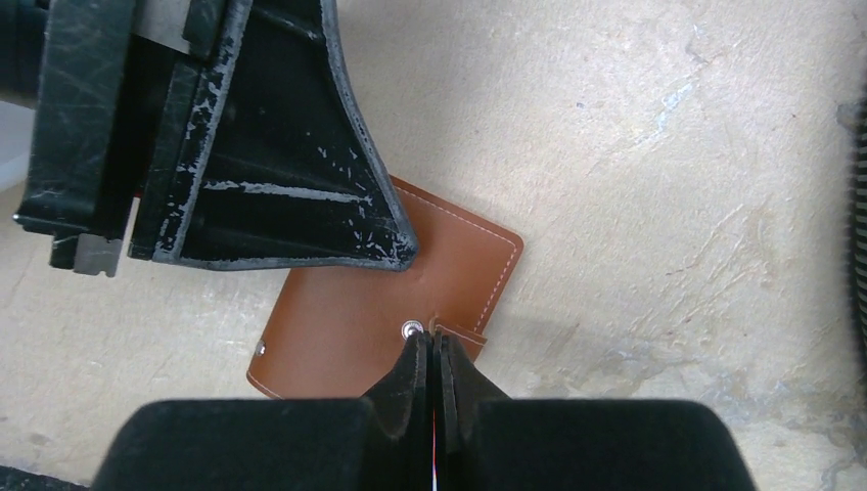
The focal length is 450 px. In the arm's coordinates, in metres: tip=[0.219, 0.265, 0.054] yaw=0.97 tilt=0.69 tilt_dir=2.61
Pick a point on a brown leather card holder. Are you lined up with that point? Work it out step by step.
Brown leather card holder: pixel (329, 347)
Going straight down, the gripper lands at: (442, 303)
Error right in the picture ~ -0.048 m
Error up in the picture ~ -0.020 m
Picture right, in the arm's axes = (cos(yaw), sin(yaw)) = (cos(0.97), sin(0.97)) = (0.565, 0.825)
Picture up, in the arm's axes = (-sin(yaw), cos(yaw)) = (-0.825, 0.565)
Move = error right * picture right + error up * picture up = -0.048 * (0.565, 0.825) + (-0.020) * (-0.825, 0.565) = (-0.011, -0.051) m
New position = tip + move = (0.219, 0.265) + (-0.011, -0.051) = (0.208, 0.214) m
Distance to move = sqrt((-0.011)**2 + (-0.051)**2) = 0.052 m
Lined up (within 0.02 m)? 0.052 >= 0.02, so no
